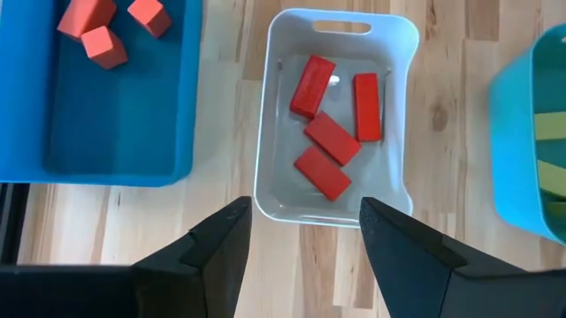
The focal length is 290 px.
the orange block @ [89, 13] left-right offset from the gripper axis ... 0.227m to the left
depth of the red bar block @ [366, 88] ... 0.317m
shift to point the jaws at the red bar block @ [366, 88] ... 0.080m to the right; 0.023m up
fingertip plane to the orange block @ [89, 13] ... 0.254m
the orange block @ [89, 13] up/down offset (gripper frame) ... 0.103m up
